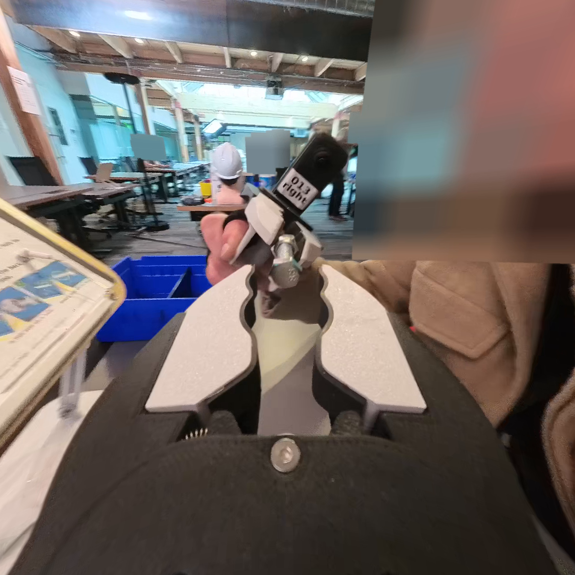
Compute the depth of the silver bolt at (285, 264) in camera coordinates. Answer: 13.4 centimetres
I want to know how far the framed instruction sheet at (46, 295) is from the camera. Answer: 24.5 centimetres
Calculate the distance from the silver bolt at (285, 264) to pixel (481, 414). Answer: 9.9 centimetres
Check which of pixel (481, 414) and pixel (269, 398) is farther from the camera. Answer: pixel (269, 398)
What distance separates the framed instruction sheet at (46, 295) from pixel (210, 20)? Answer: 447.3 centimetres
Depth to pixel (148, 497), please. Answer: 4.3 centimetres
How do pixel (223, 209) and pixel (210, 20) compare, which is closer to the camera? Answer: pixel (223, 209)
